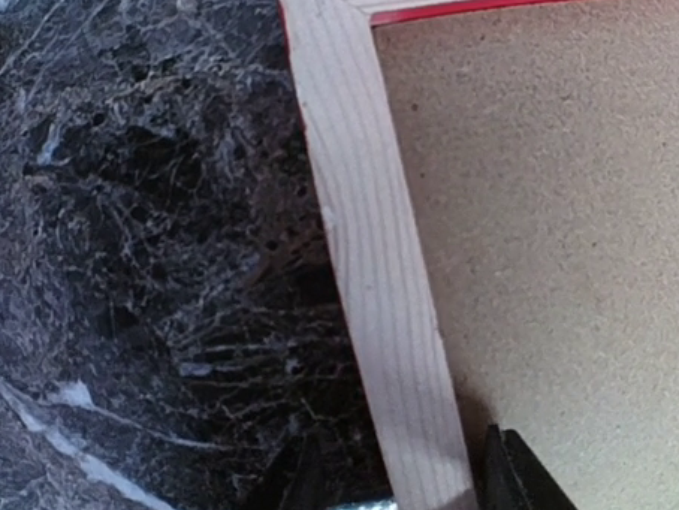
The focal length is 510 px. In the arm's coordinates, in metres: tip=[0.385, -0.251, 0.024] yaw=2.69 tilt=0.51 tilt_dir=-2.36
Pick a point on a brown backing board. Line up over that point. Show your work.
Brown backing board: pixel (645, 175)
Going straight down, the gripper lands at: (403, 456)
Offset right in the image ≈ 0.057 m
Offset up in the image ≈ 0.055 m
Image right, in the arm's axes = (cos(yaw), sin(yaw)) = (cos(2.69), sin(2.69)) = (-0.900, 0.436)
Image up, in the arm's axes = (-sin(yaw), cos(yaw)) = (-0.436, -0.900)
Move = offset right × image right + offset up × image up = 0.057 × (-0.900, 0.436) + 0.055 × (-0.436, -0.900) = (-0.075, -0.025) m
New position = tip + move = (0.385, -0.251) + (-0.075, -0.025) = (0.310, -0.276) m
Distance to move = √((-0.075)² + (-0.025)²) = 0.079 m
Already lined up (within 0.02 m)? 0.079 ≥ 0.02, so no
